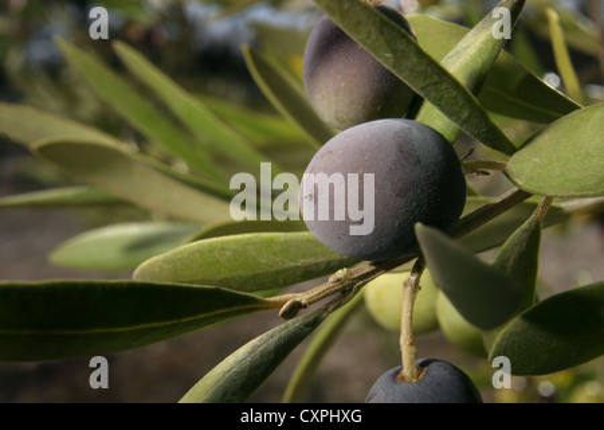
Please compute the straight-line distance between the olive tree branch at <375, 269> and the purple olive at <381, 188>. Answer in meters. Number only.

0.017

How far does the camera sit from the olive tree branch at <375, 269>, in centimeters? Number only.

12.7

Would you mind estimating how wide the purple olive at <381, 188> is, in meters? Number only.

0.017

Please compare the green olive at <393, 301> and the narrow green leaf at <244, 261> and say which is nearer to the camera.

narrow green leaf

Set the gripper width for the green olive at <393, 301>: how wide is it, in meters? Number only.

0.014

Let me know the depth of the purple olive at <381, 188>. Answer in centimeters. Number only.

11.3

